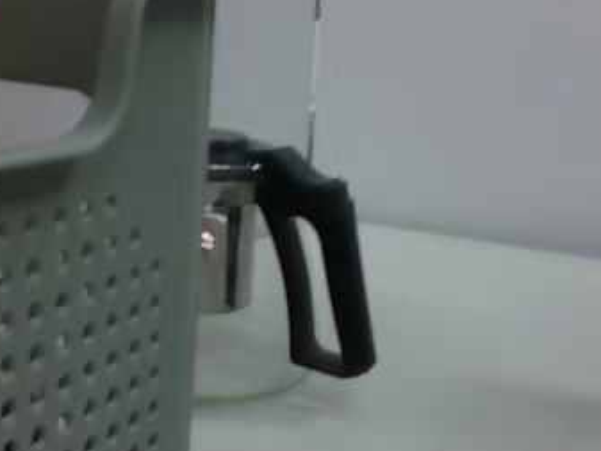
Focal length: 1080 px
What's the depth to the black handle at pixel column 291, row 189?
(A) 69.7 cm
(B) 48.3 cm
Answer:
B
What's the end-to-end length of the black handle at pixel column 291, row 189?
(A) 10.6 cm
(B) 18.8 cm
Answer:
A
